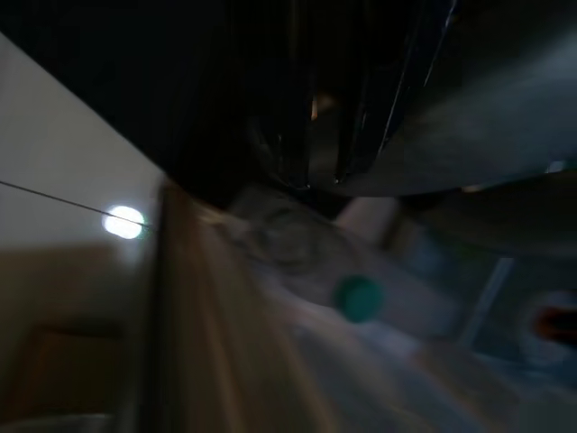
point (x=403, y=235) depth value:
0.866 meters.
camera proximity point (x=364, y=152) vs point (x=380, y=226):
Point (x=364, y=152).
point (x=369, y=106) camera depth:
0.071 meters.
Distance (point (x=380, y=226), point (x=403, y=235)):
0.071 meters.
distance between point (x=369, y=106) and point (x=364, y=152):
0.015 meters.
